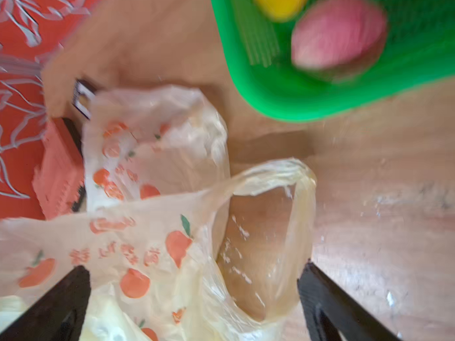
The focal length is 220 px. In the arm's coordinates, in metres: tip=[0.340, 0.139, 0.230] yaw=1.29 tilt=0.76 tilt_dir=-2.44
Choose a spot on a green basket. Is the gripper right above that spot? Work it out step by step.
Green basket: at (449, 1)
Going straight down, the gripper lands at: (308, 188)
Gap right in the picture ~ 0.101 m
Gap up in the picture ~ 0.161 m
Picture right, in the arm's axes = (cos(yaw), sin(yaw)) = (cos(1.29), sin(1.29)) = (0.277, 0.961)
Picture up, in the arm's axes = (-sin(yaw), cos(yaw)) = (-0.961, 0.277)
Move = gap right * picture right + gap up * picture up = 0.101 * (0.277, 0.961) + 0.161 * (-0.961, 0.277) = (-0.127, 0.142) m
Target = tip + move = (0.340, 0.139) + (-0.127, 0.142) = (0.213, 0.281) m
Length of the move = sqrt((-0.127)**2 + 0.142**2) = 0.191 m
Lined up (within 0.02 m)? 0.191 >= 0.02, so no
